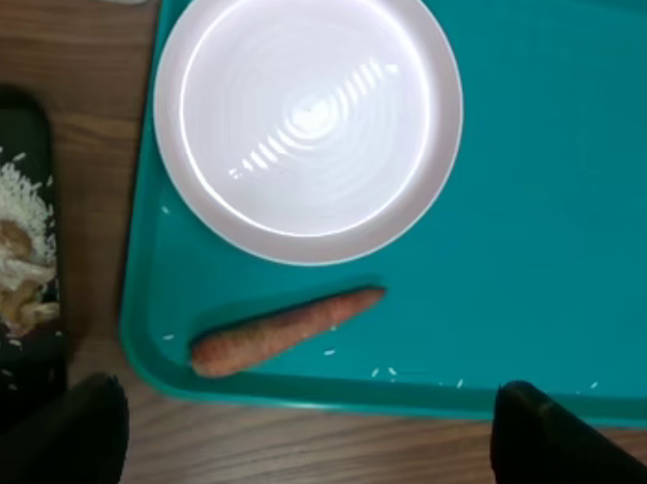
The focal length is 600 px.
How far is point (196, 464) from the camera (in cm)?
37.9
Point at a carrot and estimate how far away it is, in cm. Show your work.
Position in the image: (233, 348)
Endpoints: (193, 362), (376, 302)
Size in the image = sqrt((376 - 193)^2 + (362 - 302)^2) = 193 px
Physical size: about 11.8 cm
Distance = focal length * physical size / size in the image = 600 * 11.8 / 193 = 36.7 cm
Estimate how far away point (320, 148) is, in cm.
37.6
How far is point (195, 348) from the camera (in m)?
0.361
